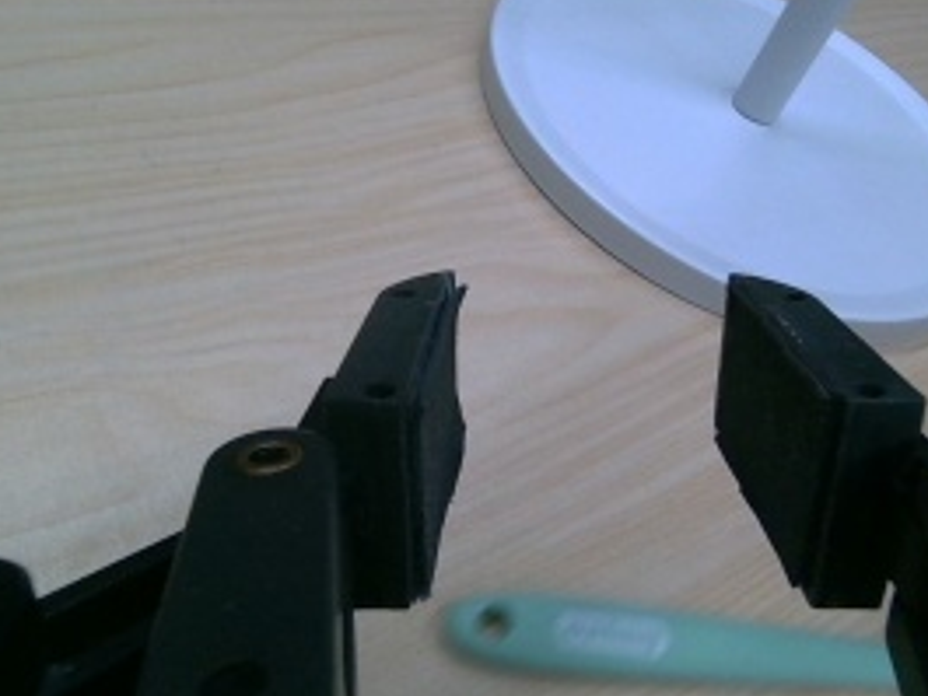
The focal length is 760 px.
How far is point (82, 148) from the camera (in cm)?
19.7
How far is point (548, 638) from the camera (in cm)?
15.0
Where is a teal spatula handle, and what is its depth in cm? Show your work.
Position in the image: (534, 631)
Opposite edges: (667, 678), (675, 612)
Size in pixels = √((675 - 667)² + (678 - 612)²) = 66 px
Physical size ≈ 1.3 cm
Depth = focal length · physical size / size in pixels = 760 · 1.3 / 66 = 15.0 cm
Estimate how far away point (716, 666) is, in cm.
15.8
